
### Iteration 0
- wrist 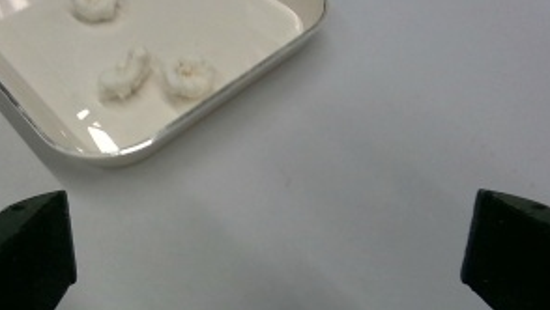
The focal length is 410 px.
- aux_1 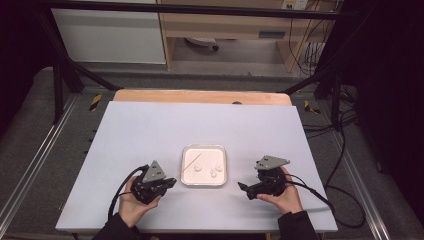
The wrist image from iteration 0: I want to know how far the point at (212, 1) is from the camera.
22.1 cm

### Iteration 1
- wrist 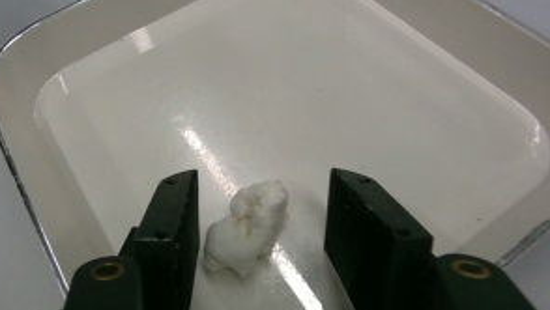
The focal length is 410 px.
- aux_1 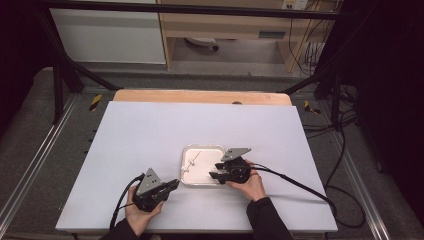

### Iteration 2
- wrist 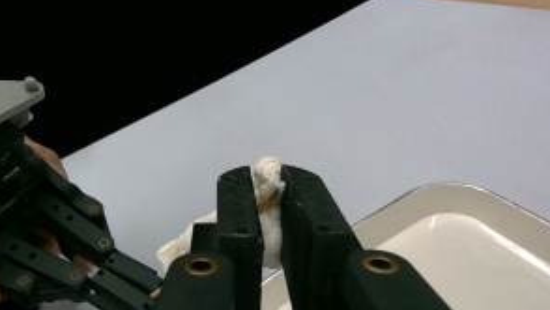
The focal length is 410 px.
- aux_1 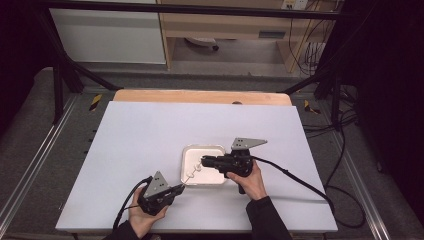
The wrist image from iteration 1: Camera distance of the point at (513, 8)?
16.7 cm
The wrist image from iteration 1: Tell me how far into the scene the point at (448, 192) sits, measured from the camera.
12.1 cm
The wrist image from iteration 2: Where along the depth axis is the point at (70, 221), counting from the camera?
19.8 cm
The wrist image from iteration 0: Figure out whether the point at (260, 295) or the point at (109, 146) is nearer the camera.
the point at (260, 295)
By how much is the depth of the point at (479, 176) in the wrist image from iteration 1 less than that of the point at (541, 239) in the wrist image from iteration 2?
7.7 cm
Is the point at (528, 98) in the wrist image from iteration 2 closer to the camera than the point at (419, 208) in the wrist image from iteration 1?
no
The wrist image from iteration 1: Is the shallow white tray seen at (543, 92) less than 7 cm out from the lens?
no
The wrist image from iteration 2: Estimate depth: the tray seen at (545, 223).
19.9 cm
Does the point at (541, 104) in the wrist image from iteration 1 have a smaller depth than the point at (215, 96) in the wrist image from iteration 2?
yes
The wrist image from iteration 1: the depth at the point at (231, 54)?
15.3 cm
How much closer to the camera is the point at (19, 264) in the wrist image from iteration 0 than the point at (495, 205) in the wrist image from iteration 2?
15.5 cm
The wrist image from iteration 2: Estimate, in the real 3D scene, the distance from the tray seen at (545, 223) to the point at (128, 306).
19.7 cm
